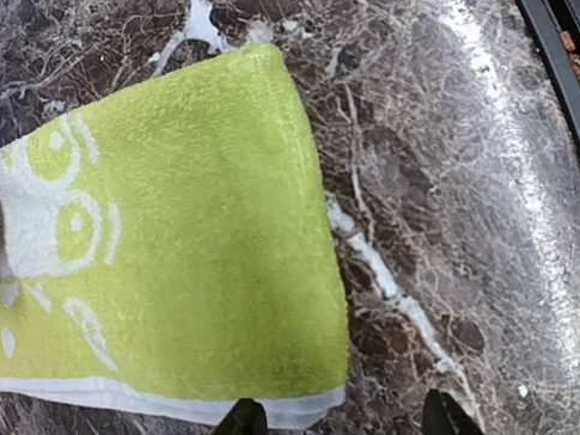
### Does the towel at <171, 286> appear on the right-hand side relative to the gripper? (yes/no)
no

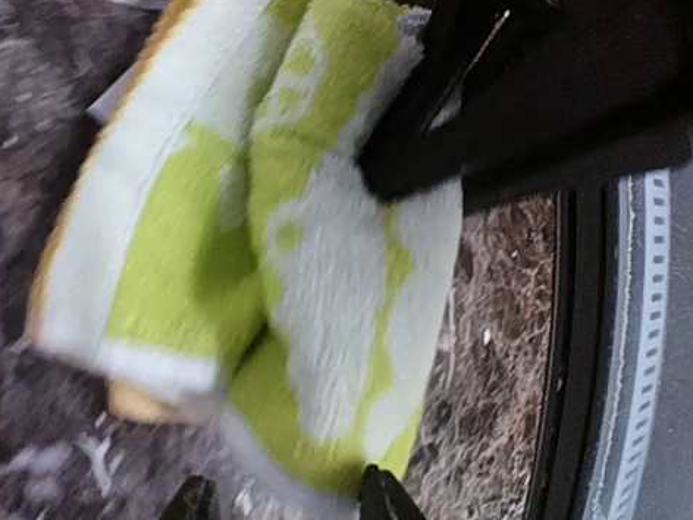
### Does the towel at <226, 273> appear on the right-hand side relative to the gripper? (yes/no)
no

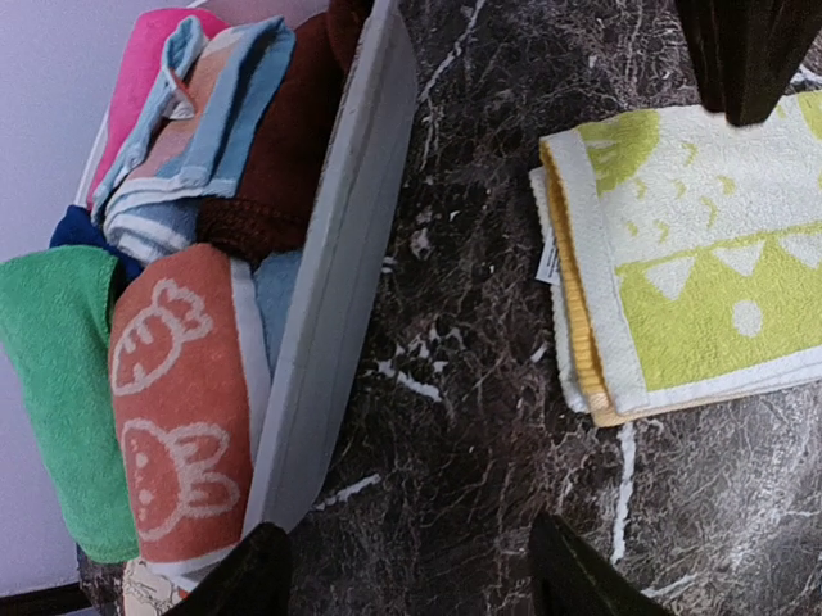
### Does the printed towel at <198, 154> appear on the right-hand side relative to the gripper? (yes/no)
no

